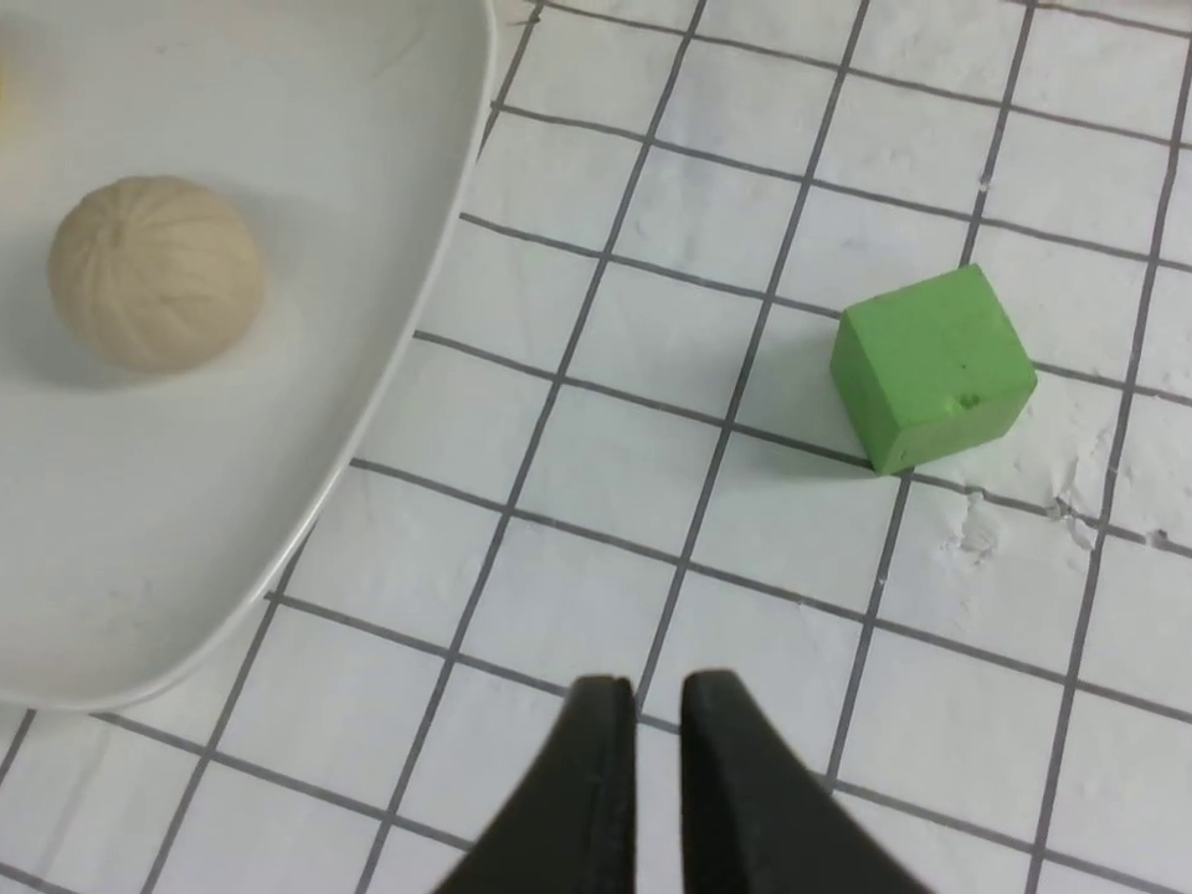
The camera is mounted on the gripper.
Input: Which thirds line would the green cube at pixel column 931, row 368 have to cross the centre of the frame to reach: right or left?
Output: Left
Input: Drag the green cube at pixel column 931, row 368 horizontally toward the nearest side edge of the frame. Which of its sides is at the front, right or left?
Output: Right
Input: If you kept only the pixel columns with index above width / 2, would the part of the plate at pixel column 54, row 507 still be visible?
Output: No
